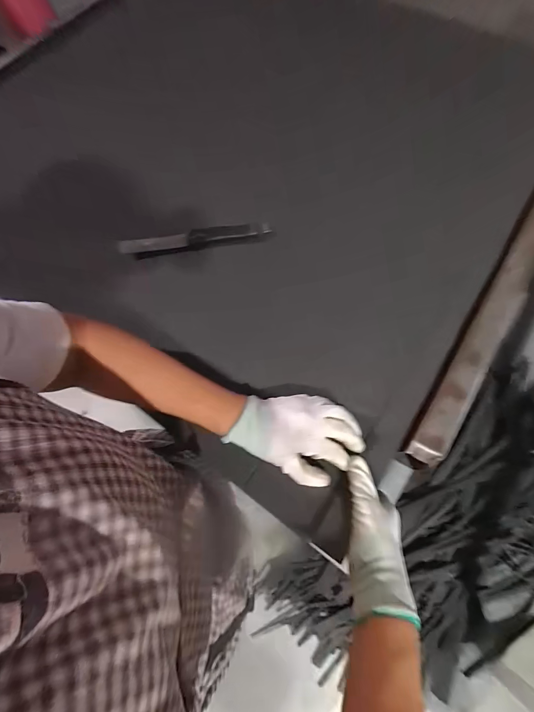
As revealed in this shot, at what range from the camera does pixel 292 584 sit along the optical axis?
0.992 meters

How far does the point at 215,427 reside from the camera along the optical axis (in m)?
0.382

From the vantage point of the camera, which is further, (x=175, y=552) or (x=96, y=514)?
(x=175, y=552)

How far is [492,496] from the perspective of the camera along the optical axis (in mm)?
900

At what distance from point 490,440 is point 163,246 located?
1.073m

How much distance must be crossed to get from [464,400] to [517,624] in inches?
37.83

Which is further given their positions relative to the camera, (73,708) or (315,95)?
(315,95)

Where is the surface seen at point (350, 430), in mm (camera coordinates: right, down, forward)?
(95, 86, 374)

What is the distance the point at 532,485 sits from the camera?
0.977 metres

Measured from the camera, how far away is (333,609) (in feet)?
3.072

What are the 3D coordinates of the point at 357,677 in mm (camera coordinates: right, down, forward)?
(71, 251, 254)

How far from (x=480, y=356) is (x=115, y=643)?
455 mm

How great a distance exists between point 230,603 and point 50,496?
0.324 metres

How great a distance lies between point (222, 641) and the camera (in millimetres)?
394

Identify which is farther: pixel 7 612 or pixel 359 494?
pixel 359 494

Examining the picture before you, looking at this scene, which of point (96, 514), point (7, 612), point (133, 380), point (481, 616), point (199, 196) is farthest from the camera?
point (481, 616)

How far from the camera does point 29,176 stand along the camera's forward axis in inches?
17.61

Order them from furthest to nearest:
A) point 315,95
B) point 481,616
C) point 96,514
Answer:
point 481,616 > point 315,95 > point 96,514

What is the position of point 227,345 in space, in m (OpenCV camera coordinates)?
(-0.077, -0.021, 0.629)

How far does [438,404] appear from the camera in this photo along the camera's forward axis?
15.97 inches

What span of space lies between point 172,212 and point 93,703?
19.52 inches

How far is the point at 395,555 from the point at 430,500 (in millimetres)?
726

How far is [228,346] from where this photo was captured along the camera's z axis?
63.2 centimetres
